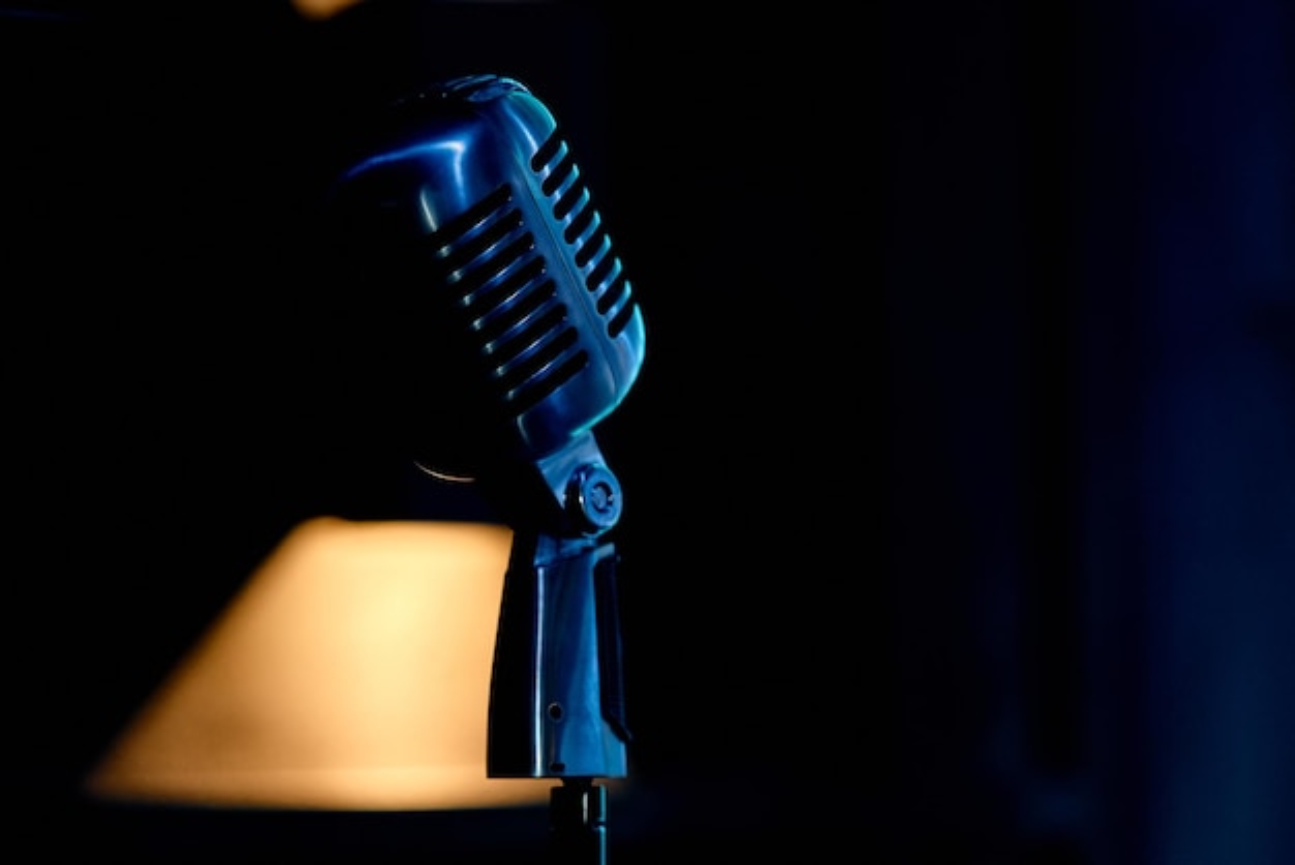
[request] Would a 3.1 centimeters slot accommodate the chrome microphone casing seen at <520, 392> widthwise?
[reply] Nope.
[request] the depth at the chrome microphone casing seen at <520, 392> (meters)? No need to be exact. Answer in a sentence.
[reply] The chrome microphone casing seen at <520, 392> sits 0.57 meters from the camera.
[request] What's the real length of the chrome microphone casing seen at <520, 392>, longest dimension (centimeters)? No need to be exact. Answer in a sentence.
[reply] The longest visible dimension of the chrome microphone casing seen at <520, 392> is 18 centimeters.
